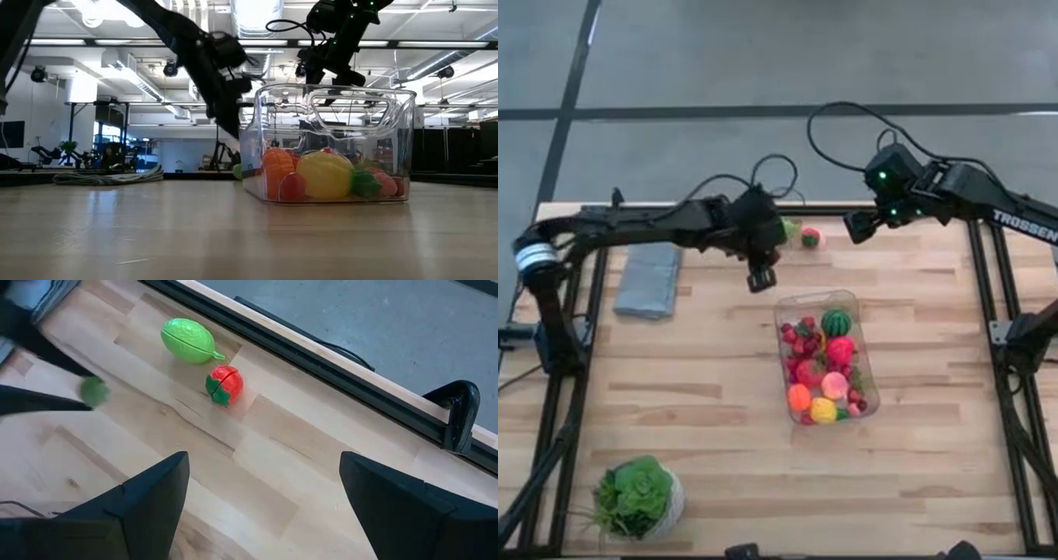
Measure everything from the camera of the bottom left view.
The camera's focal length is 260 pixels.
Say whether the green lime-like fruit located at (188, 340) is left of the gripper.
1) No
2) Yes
2
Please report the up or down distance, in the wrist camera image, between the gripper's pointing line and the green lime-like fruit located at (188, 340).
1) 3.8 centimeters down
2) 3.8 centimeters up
2
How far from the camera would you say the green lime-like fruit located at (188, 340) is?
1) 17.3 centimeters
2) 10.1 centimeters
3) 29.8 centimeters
3
